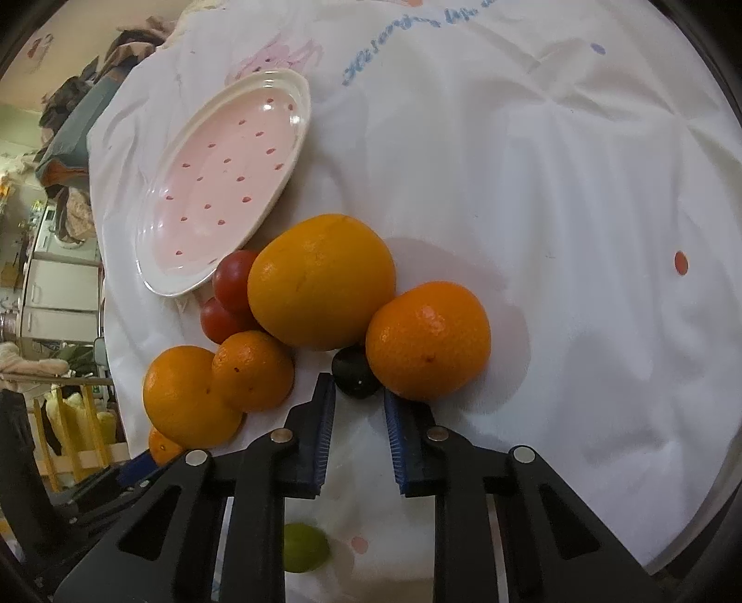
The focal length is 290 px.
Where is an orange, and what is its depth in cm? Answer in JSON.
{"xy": [429, 342], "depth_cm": 8.0}
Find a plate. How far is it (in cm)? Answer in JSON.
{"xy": [222, 174], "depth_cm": 20.0}
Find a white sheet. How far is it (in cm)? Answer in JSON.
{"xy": [534, 153], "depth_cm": 9.5}
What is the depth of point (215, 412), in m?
0.134
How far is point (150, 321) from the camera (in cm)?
20.0
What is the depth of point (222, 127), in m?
0.207
